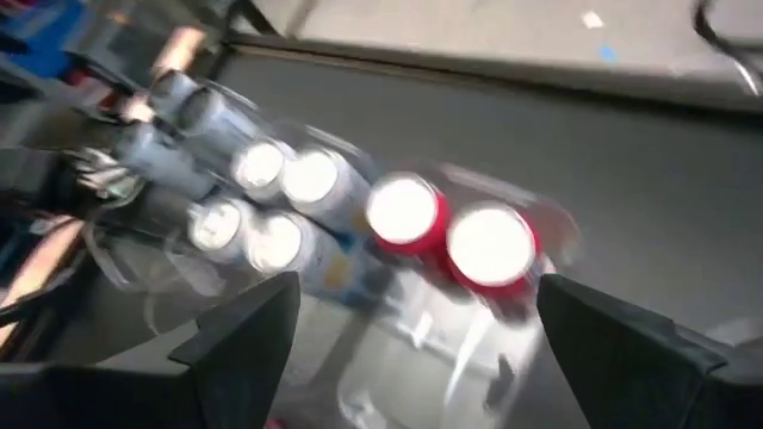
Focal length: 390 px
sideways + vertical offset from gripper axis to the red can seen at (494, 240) The alignment correction needed for the red can seen at (494, 240) in the gripper frame is 6.5 centimeters to the right and 5.2 centimeters down.
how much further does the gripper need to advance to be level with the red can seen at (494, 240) Along where the gripper points, the separation between its tips and the red can seen at (494, 240) is 14.5 centimeters.
